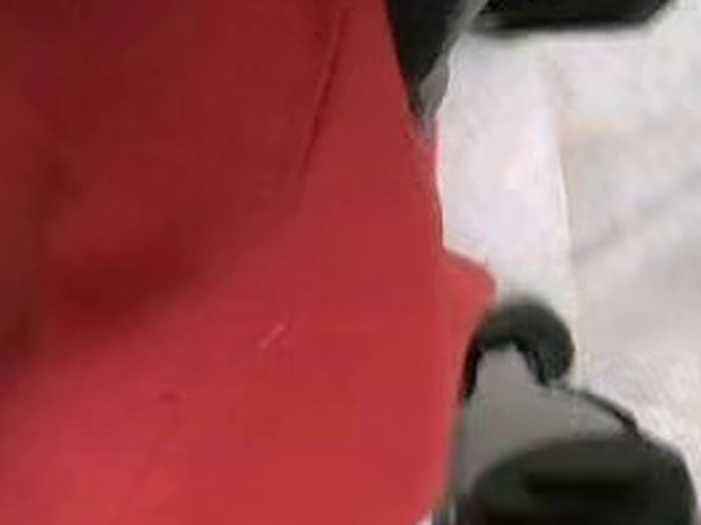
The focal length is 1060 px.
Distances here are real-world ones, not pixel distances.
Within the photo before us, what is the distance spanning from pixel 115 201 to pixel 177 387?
17mm

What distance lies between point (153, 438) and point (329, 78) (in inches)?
1.33

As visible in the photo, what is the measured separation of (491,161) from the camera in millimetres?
695

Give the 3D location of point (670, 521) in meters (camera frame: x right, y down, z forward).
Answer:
(0.103, 0.084, 0.367)

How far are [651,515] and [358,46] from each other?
0.327 m

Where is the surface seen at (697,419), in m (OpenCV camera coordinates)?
(0.234, 0.108, 0.773)

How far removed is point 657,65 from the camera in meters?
0.707

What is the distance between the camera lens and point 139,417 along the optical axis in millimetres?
79

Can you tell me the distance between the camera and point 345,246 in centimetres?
7.3

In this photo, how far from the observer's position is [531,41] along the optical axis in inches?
26.93

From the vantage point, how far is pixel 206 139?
0.213 ft

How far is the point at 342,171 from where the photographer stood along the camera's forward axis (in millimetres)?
69

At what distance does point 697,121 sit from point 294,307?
0.697 m

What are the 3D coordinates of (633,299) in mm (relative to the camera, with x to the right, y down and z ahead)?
(186, 25, 745)

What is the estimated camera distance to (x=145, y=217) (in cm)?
6.7

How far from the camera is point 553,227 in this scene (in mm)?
711
